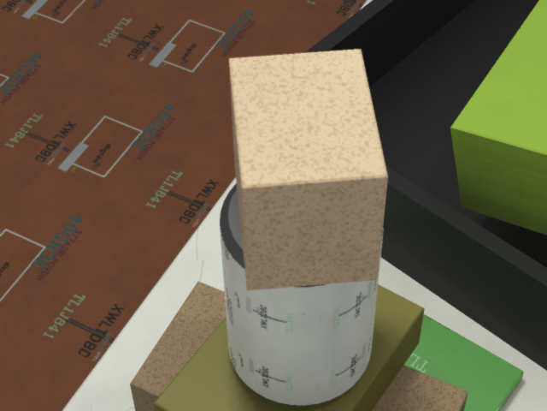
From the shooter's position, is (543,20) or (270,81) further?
(543,20)

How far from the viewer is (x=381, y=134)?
33.03 inches

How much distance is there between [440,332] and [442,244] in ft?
0.184

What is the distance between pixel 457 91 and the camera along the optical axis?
2.843ft

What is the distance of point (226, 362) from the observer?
59.1cm

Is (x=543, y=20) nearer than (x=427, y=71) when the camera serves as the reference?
Yes

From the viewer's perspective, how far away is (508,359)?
71.8 centimetres

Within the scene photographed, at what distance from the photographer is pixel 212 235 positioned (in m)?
0.784

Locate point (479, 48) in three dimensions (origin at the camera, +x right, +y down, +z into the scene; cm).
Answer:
(16.2, -12.3, 89.7)

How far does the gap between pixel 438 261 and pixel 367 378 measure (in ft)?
0.526

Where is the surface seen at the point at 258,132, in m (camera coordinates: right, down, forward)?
(-0.006, -0.029, 0.451)

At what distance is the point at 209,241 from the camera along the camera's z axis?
0.780 metres

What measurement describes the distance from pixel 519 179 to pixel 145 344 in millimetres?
255

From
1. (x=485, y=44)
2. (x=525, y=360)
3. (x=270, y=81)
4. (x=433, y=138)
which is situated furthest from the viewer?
(x=485, y=44)

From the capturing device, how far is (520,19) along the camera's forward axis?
91.8 cm

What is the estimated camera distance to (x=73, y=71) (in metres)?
1.924

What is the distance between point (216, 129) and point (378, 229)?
1.386 meters

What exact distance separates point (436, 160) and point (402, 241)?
104 mm

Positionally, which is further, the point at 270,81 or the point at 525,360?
the point at 525,360

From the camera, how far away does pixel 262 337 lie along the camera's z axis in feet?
1.741

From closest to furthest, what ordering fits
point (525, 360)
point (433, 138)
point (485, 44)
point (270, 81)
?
point (270, 81)
point (525, 360)
point (433, 138)
point (485, 44)

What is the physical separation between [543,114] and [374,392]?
0.204 meters

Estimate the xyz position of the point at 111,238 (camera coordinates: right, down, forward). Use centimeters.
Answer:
(-24.0, 4.9, 169.4)
